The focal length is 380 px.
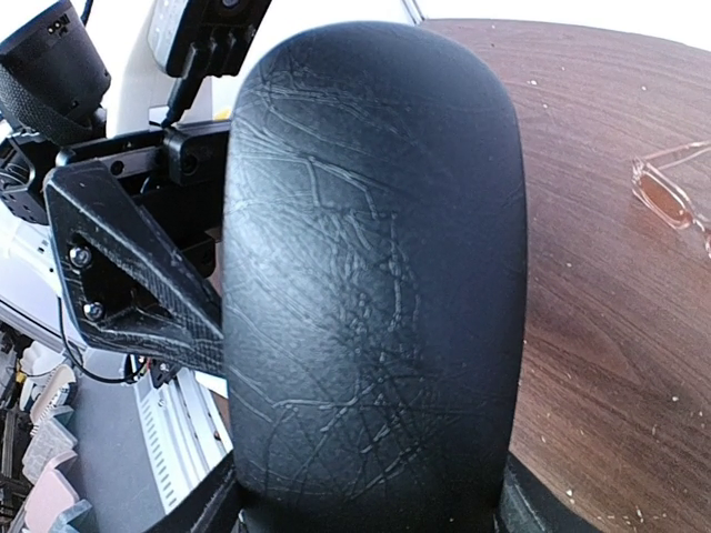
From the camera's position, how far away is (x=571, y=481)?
18.2cm

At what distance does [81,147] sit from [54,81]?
62mm

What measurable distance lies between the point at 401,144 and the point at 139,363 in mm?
550

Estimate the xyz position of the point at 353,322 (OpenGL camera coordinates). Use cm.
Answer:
(-0.1, -1.0, -6.5)

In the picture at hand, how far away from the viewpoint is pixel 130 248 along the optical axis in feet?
0.27

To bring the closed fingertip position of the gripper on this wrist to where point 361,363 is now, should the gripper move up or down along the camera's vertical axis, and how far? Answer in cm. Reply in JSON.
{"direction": "up", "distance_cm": 3.7}

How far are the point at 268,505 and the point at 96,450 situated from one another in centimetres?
57.5

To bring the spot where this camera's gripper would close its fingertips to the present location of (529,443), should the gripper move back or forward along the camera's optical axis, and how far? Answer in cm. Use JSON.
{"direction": "forward", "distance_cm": 11.8}

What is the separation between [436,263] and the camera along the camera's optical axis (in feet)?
0.21

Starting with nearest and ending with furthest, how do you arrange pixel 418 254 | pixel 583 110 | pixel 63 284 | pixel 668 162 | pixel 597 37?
pixel 418 254, pixel 63 284, pixel 668 162, pixel 583 110, pixel 597 37

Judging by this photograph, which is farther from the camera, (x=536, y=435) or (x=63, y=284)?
(x=536, y=435)

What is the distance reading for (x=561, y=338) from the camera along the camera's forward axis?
9.34 inches

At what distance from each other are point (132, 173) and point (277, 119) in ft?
0.30

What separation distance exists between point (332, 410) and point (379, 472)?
0.02 meters

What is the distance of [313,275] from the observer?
0.07 metres

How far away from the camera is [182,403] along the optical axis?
390 millimetres

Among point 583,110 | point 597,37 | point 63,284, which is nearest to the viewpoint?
point 63,284

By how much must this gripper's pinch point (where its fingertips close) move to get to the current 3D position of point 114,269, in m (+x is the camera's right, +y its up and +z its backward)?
(-0.081, 0.053, -0.012)

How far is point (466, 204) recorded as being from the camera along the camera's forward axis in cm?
6.5

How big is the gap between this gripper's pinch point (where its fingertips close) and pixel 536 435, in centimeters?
17.4

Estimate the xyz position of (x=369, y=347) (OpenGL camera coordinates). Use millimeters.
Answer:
(1, -14, -65)

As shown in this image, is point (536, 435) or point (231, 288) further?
point (536, 435)

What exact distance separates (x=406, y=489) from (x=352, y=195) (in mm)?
57

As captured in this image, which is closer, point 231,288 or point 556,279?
point 231,288

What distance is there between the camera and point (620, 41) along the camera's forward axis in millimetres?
358

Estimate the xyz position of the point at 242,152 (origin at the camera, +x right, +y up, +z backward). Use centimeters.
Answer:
(-2.2, 2.1, -6.7)

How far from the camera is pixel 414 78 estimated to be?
6.5 centimetres
